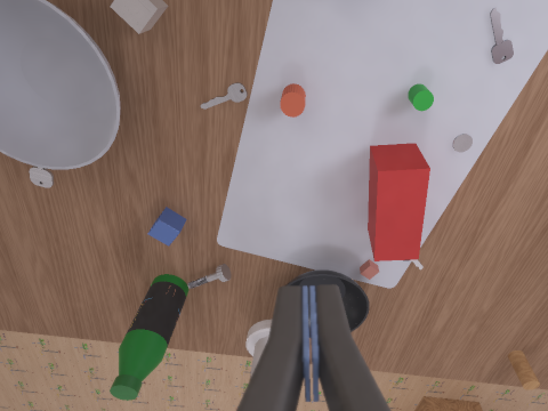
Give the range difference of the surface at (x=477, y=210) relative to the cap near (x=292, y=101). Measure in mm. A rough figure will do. Around 80 mm, I think.
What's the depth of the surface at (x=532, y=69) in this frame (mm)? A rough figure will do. 353 mm.
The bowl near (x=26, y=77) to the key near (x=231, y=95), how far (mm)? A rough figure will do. Straight line: 206 mm.
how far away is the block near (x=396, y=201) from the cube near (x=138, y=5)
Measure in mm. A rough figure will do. Estimated: 296 mm.
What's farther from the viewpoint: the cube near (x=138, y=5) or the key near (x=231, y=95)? That would be the key.
